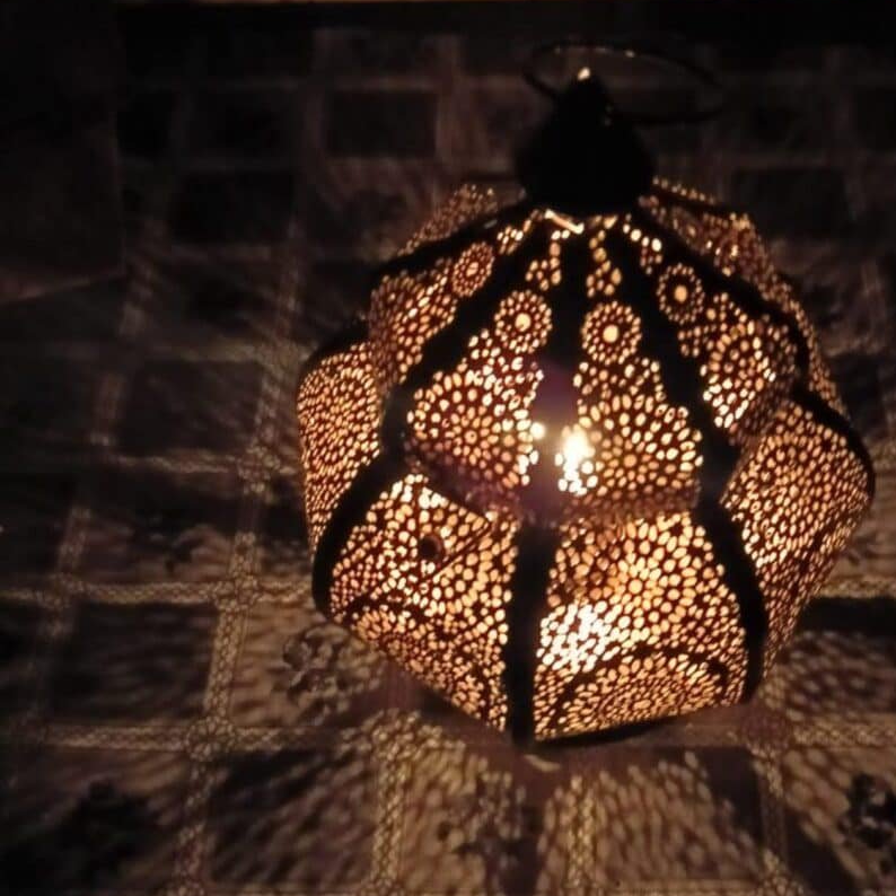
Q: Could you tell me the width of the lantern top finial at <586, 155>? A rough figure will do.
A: approx. 5 cm
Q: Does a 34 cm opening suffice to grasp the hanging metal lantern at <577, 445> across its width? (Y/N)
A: Y
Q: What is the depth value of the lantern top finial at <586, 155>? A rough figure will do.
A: approx. 82 cm
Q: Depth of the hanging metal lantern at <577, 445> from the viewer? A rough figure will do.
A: approx. 87 cm
